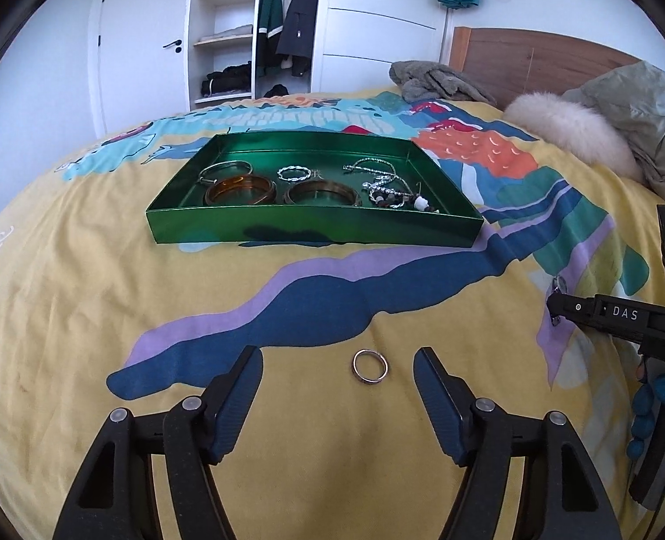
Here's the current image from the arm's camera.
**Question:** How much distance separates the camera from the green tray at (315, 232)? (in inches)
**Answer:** The green tray at (315, 232) sits about 8 inches away.

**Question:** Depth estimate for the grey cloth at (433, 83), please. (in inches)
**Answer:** Somewhere near 25 inches.

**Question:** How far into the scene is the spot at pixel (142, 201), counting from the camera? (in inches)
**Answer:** The spot at pixel (142, 201) sits about 10 inches away.

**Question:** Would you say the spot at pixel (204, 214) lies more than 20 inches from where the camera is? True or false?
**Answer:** false

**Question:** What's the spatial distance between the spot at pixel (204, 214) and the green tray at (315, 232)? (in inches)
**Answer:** Estimated: 4 inches.

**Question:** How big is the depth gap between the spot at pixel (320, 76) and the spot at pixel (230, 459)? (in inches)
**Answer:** 43 inches more distance.

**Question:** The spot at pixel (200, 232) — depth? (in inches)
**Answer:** Around 8 inches.

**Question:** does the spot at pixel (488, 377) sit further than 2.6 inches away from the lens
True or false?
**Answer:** true

